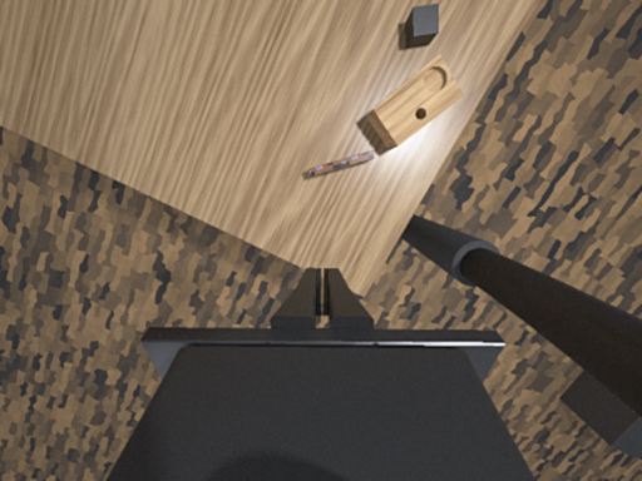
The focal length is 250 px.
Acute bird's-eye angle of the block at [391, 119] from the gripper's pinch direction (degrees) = 38
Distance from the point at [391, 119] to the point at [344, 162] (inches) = 4
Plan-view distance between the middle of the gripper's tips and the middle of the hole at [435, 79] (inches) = 10
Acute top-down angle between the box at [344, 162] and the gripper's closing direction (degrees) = 16
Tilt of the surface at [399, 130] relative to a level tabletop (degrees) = 0
